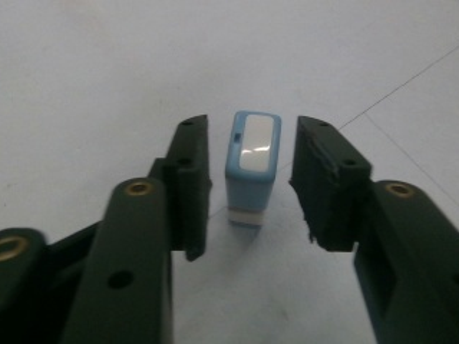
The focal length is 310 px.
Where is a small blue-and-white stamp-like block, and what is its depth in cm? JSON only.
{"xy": [250, 169], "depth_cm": 8.5}
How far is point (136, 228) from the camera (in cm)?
6.3
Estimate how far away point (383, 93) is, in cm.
16.4
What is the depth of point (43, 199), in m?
0.14
